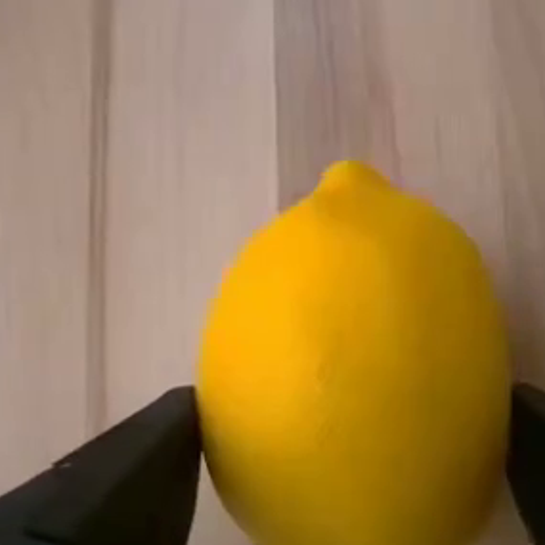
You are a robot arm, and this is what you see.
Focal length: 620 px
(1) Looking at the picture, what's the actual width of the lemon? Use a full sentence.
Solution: The lemon is roughly 2 in across.
